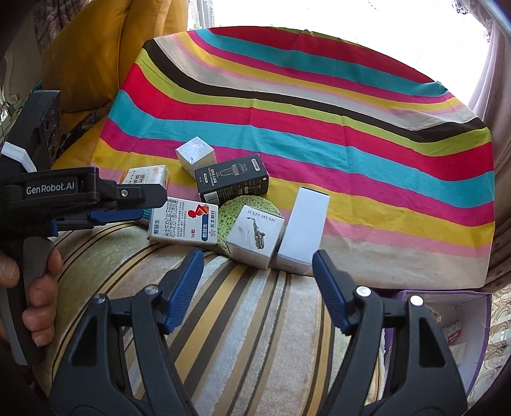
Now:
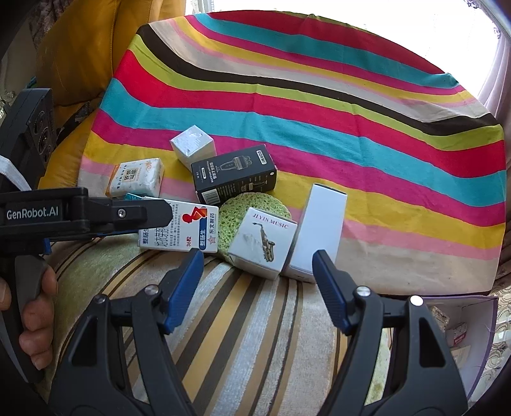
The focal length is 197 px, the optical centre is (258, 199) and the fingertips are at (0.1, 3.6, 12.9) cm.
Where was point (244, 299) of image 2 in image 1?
[238, 283]
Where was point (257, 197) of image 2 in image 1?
[251, 200]
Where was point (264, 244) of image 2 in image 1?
[256, 234]
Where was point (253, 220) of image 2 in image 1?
[247, 215]
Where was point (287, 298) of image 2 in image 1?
[276, 284]
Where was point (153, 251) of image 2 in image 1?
[161, 243]
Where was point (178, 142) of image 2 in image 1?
[182, 151]
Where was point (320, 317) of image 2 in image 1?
[305, 301]
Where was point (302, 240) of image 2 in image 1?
[289, 233]
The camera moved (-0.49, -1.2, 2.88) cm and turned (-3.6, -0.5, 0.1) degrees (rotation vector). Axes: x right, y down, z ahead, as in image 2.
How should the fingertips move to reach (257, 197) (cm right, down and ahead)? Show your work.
Match in image 1: (251, 200)
Lens distortion: small
Without the rotation = (251, 200) rotated by (3.6, 0.5, -0.1) degrees = (253, 188)
Disparity in y = 188 - 197 = -9 px, too small to triangulate
Depth by eye ~ 20.4 cm
Right of the camera = (x - centre x) * depth / focal length = (257 - 258) * 20.4 / 197 = -0.1 cm
Down from the camera = (y - centre y) * depth / focal length = (197 - 199) * 20.4 / 197 = -0.2 cm
From the fingertips = (right, down, depth) - fingertips = (-0.1, -0.2, 20.4) - (0.1, 3.6, 12.9) = (-0.2, -3.8, 7.5) cm
Between the fingers? no
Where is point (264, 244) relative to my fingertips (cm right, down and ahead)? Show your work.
Match in image 1: (256, 234)
Lens distortion: small
Without the rotation = (256, 234) rotated by (3.6, 0.5, -0.1) degrees = (258, 221)
Disparity in y = 221 - 244 = -23 px
Pixels from centre = 221 - 199 = 22 px
Depth = (focal length * move down - pixels from centre * move ahead) / disparity = (197 * (-1.2) - 22 * 2.88) / (-23) = (-236.4 - 63.36) / (-23) = -299.76 / (-23) = 13.0 cm
Right of the camera = (x - centre x) * depth / focal length = (264 - 258) * 13.0 / 197 = 0.4 cm
Down from the camera = (y - centre y) * depth / focal length = (244 - 199) * 13.0 / 197 = 3.0 cm
From the fingertips = (right, down, depth) - fingertips = (0.4, 3.0, 13.0) - (0.1, 3.6, 12.9) = (0.3, -0.6, 0.1) cm
Between the fingers? yes
